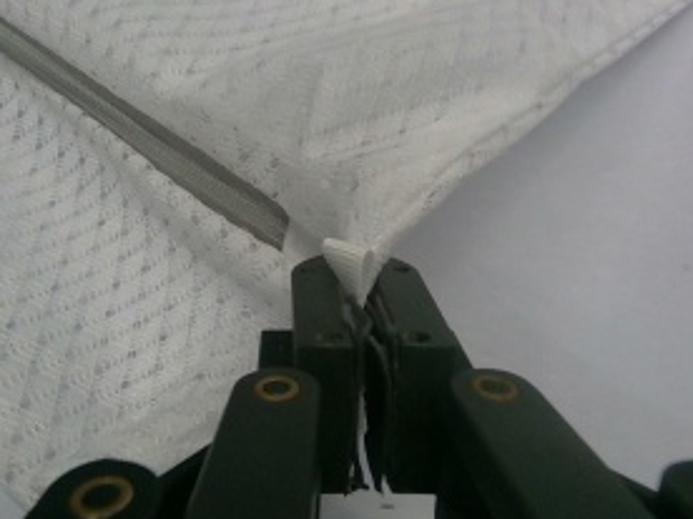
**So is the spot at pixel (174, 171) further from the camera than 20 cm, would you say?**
nope

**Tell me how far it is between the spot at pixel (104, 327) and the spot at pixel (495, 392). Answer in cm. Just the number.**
8.2

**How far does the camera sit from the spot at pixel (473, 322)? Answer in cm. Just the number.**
13.7

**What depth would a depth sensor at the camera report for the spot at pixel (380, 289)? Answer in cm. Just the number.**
9.0

